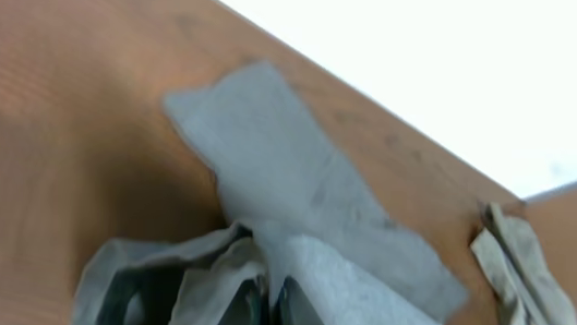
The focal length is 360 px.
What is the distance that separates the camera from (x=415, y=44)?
0.636 m

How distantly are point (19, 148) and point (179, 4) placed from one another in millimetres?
311

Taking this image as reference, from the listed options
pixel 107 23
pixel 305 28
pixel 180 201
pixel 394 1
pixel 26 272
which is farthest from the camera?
pixel 305 28

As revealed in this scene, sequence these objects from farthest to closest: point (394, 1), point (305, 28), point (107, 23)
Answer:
point (305, 28), point (394, 1), point (107, 23)

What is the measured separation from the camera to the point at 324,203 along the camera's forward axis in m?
0.525

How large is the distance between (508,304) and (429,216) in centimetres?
23.4

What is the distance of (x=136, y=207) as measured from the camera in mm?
357

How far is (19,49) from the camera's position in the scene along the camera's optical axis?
34.9cm

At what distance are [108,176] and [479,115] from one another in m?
0.731

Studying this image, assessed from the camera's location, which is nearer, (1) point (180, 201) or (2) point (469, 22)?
(1) point (180, 201)

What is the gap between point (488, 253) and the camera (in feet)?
2.388

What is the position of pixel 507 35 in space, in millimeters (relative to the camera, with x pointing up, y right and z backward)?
(213, 366, -614)

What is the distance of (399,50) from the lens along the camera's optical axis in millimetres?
648

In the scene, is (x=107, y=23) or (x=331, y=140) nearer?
(x=107, y=23)

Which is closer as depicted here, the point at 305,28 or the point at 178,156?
the point at 178,156

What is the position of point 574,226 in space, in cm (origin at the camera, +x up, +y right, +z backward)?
(-15.7, 69.8, -89.2)

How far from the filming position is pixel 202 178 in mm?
419

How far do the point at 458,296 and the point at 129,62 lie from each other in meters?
0.644

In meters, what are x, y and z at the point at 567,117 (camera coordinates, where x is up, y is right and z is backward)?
(0.094, 0.582, -0.768)

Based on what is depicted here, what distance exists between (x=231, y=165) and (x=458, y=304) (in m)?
0.474

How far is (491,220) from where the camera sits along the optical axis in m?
0.809

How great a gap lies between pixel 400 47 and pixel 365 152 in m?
0.195

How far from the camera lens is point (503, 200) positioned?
0.934 meters
